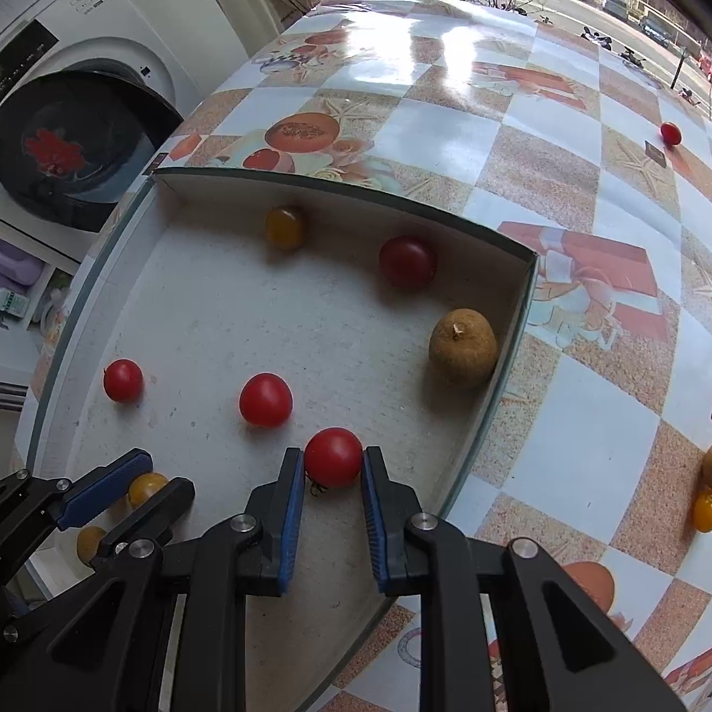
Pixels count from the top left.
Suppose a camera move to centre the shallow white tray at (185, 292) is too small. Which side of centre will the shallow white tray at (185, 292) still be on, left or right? Left
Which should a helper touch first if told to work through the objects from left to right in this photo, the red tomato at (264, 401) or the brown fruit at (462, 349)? The red tomato
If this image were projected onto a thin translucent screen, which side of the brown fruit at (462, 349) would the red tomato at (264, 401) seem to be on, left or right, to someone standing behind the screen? Right
